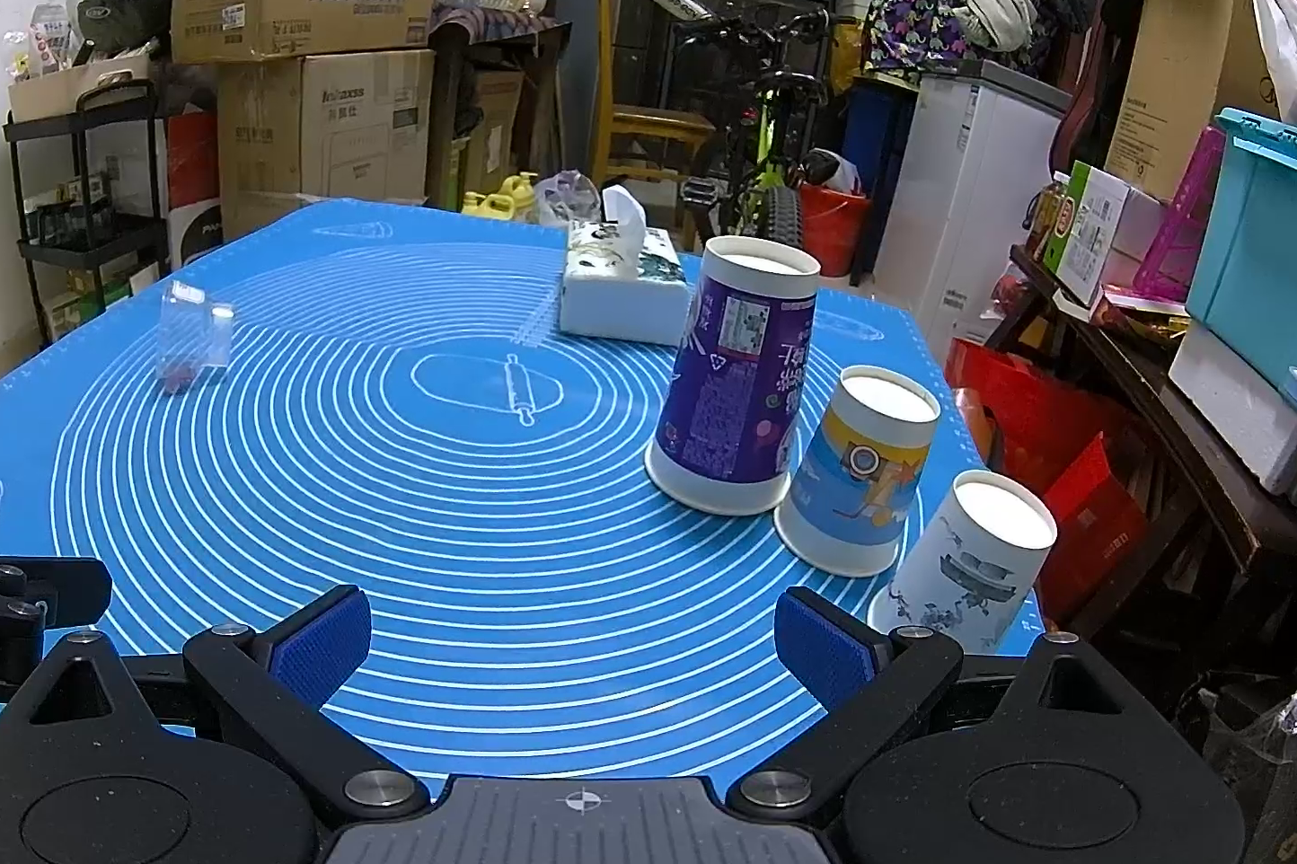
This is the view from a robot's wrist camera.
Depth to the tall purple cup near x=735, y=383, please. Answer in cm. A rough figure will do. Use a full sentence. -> Along the camera's viewing axis, the tall purple cup near x=735, y=383 is 30cm out.
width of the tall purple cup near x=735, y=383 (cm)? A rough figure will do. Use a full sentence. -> The breadth of the tall purple cup near x=735, y=383 is about 6cm.
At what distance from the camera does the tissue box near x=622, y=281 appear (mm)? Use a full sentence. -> Seen from the camera, the tissue box near x=622, y=281 lies at a depth of 461mm.
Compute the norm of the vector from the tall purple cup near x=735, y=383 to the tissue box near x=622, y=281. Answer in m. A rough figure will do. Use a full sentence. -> The Euclidean distance from the tall purple cup near x=735, y=383 to the tissue box near x=622, y=281 measures 0.18m.
